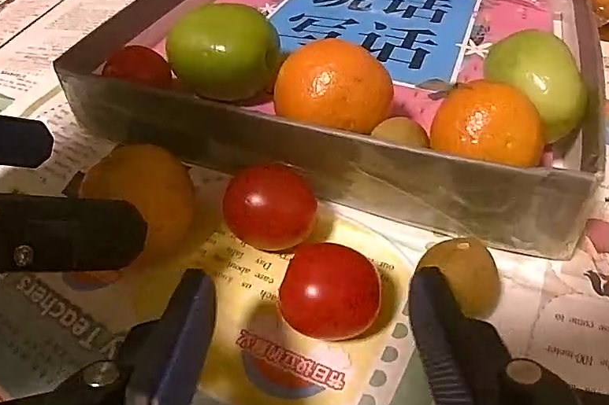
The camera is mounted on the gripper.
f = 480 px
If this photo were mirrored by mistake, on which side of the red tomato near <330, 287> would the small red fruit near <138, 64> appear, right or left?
right
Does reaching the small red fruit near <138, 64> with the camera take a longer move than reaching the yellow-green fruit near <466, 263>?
yes
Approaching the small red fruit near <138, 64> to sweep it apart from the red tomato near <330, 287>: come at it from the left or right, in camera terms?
right
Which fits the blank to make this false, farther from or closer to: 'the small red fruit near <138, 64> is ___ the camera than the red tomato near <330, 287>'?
closer to
